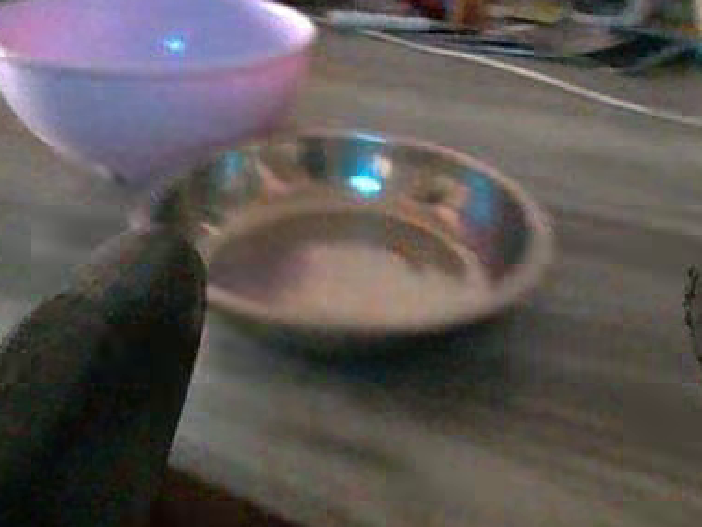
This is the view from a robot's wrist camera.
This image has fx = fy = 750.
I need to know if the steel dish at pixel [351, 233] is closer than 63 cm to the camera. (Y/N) Y
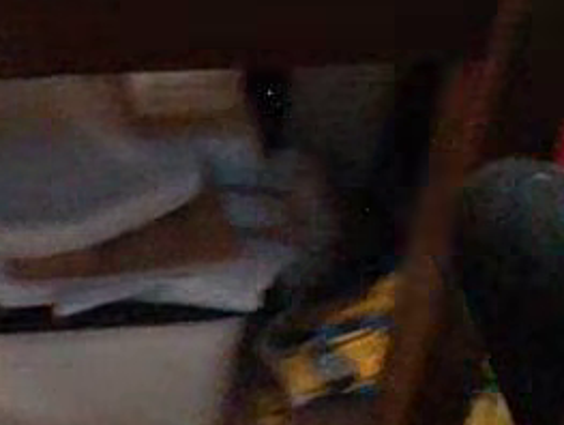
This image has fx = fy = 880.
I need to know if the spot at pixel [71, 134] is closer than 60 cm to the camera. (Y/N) N
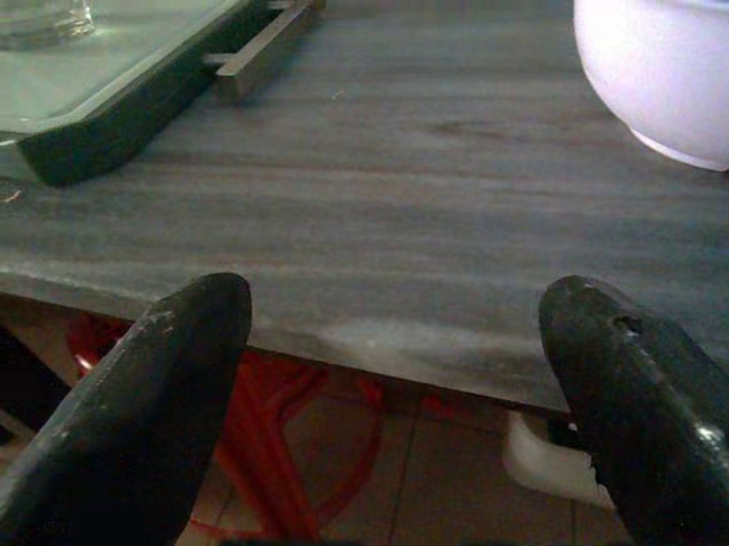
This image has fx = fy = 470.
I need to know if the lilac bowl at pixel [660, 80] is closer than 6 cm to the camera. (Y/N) N
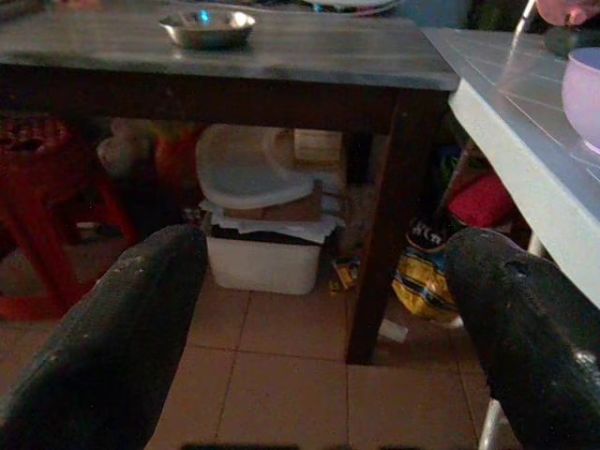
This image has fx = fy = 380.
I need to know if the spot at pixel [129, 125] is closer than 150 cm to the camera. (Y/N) Y
